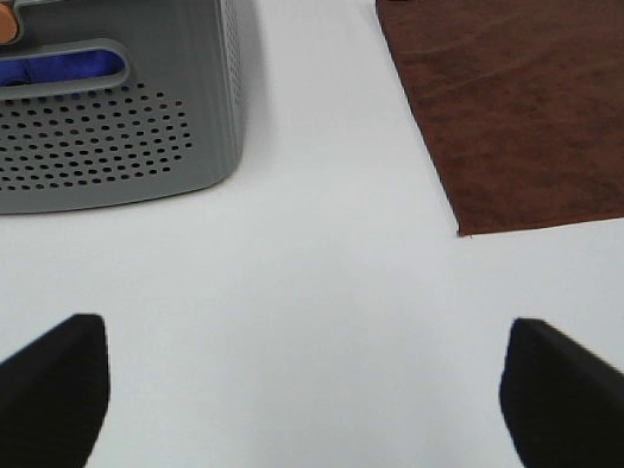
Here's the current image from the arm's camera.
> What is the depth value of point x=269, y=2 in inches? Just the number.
25.9
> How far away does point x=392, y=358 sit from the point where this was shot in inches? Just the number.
15.5
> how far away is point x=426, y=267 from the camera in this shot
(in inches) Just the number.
17.2
